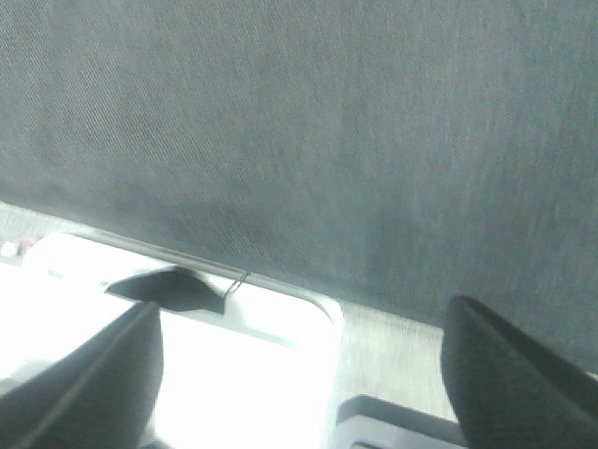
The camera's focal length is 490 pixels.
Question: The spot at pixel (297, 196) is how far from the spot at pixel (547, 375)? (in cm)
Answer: Just about 21.3 cm.

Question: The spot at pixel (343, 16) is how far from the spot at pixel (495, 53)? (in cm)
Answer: Just about 8.5 cm.

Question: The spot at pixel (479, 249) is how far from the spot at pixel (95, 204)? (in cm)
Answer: Just about 23.2 cm.

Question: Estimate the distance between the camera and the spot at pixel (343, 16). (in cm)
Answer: Estimated at 27.5 cm.

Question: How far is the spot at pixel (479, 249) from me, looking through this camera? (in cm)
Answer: Roughly 27.1 cm.

